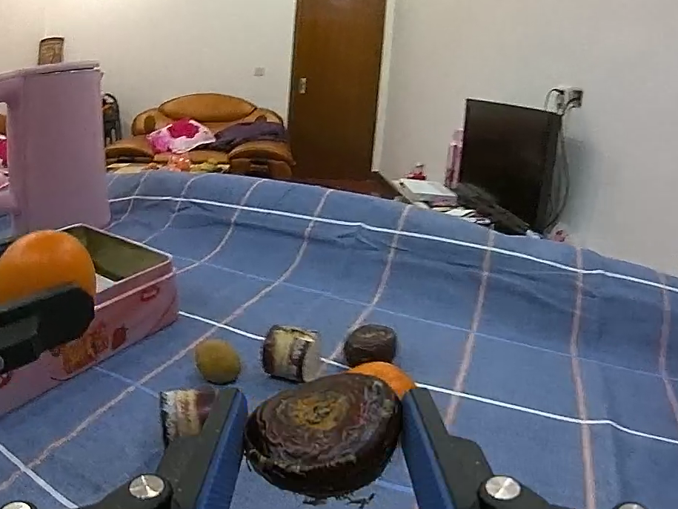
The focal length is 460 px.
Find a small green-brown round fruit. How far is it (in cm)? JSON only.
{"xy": [217, 362], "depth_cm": 26.9}
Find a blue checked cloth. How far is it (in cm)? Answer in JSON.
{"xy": [501, 306], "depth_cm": 37.3}
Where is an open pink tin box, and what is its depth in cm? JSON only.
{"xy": [138, 291], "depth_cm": 29.9}
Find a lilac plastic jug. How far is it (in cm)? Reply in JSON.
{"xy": [49, 143], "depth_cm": 44.4}
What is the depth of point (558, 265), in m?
0.37
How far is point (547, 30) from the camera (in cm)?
152.6
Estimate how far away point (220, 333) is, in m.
0.33
